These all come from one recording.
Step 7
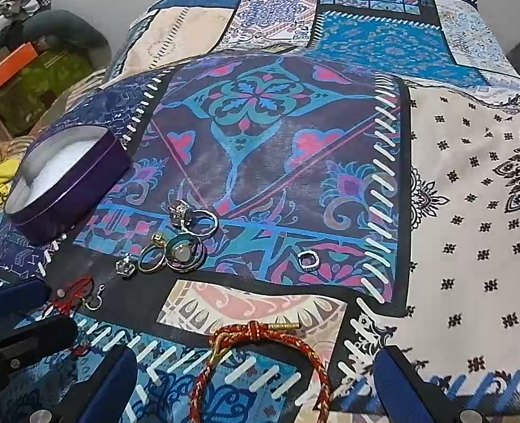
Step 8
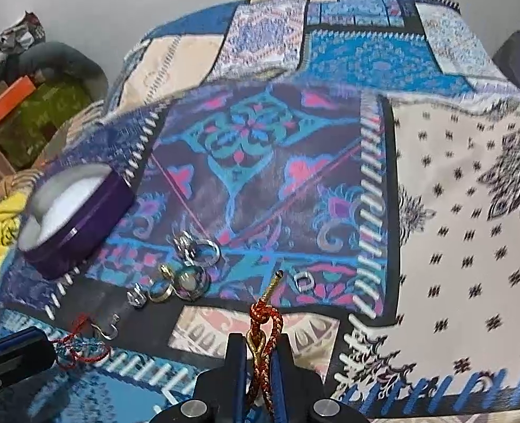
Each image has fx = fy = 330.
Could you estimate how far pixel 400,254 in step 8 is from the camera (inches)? 6.6 in
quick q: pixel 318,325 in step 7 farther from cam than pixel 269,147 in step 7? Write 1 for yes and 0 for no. 0
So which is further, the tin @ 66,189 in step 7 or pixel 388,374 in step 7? The tin @ 66,189 in step 7
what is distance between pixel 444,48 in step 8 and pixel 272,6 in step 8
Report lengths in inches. 14.9 in
